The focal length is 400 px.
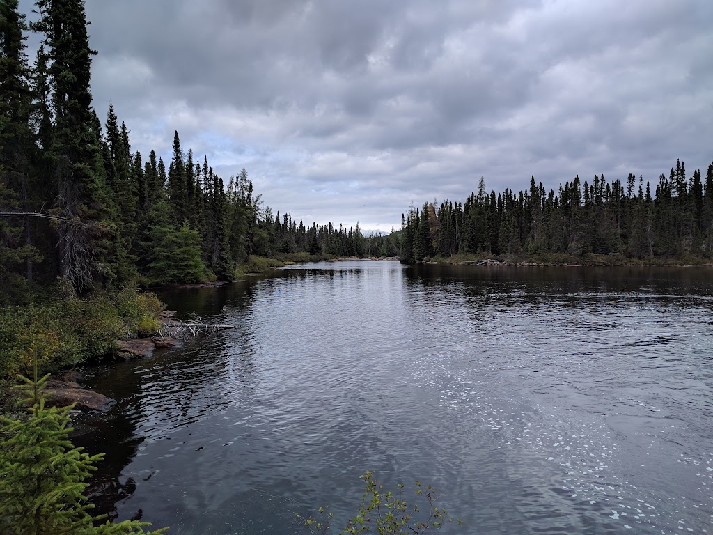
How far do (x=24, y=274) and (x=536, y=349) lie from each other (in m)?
37.0

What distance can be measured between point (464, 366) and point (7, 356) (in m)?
21.0

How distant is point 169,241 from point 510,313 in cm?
5224

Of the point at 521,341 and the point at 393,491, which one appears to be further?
the point at 521,341

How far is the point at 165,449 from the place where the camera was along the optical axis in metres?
13.4

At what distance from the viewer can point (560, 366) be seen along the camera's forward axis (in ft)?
72.5

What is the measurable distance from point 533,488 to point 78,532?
11.0 meters

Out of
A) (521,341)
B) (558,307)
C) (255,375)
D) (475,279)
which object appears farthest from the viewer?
(475,279)

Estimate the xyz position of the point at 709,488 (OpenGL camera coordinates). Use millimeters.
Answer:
(9757, -6116, -11102)

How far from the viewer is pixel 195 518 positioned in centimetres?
1017

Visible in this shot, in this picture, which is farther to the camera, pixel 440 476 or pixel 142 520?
pixel 440 476

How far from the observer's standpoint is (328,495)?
1109 cm

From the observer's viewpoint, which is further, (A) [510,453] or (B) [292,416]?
(B) [292,416]

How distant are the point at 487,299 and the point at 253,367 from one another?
34.7m

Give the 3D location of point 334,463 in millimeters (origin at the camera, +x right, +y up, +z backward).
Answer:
(-691, -6174, -12641)

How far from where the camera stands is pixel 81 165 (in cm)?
2927

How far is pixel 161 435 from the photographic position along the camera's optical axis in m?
14.4

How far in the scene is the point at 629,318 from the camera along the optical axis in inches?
1364

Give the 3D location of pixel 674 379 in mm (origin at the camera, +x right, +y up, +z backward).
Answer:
(15545, -5465, -19625)

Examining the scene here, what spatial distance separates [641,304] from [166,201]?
72935mm

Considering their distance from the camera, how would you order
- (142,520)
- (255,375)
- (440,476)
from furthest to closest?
(255,375) > (440,476) > (142,520)

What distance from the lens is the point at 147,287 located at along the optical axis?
62031mm

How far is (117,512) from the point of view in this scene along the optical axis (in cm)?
1019
